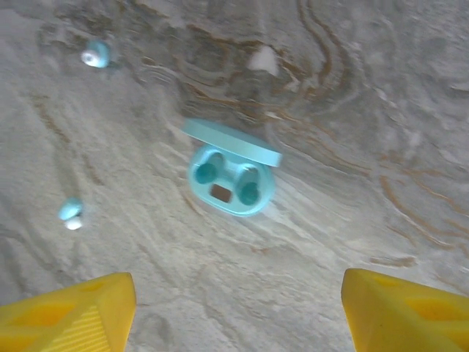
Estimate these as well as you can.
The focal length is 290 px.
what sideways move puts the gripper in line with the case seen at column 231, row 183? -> left: 0.003m
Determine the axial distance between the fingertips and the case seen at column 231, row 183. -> 0.093m
